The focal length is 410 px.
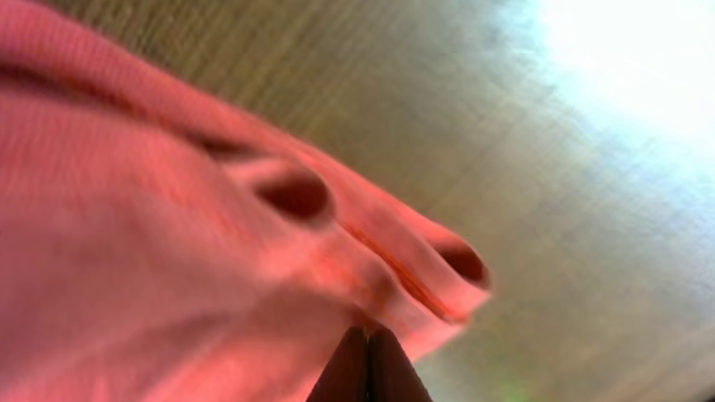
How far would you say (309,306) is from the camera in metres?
0.101

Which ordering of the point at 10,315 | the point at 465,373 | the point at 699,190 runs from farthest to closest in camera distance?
the point at 465,373
the point at 699,190
the point at 10,315

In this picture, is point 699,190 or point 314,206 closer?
point 314,206

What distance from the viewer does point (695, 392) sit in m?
0.200

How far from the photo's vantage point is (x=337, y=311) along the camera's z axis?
0.343 feet

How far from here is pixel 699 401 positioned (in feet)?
0.687

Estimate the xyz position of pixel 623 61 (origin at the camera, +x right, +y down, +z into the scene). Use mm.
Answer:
(54, -28, 81)

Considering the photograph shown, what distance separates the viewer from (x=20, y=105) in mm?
63

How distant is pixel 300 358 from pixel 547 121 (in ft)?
0.284

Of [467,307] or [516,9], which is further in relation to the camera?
[467,307]

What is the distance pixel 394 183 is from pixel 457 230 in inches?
0.91

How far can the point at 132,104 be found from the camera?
0.066 m

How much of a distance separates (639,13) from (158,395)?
0.142 metres

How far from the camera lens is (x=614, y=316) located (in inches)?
5.49

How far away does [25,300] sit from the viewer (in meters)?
0.083

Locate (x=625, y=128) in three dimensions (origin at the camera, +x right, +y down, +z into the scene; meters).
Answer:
(0.061, -0.017, 0.091)

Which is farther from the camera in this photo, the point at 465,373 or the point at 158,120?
the point at 465,373

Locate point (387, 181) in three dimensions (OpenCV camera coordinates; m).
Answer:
(0.006, -0.004, 0.087)

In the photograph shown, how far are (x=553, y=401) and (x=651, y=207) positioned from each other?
0.337 feet

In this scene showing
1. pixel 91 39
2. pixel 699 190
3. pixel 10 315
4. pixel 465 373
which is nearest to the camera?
pixel 91 39

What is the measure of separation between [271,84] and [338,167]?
0.021 m

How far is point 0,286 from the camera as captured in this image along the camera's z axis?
0.080 meters

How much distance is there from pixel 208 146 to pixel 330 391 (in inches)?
1.82
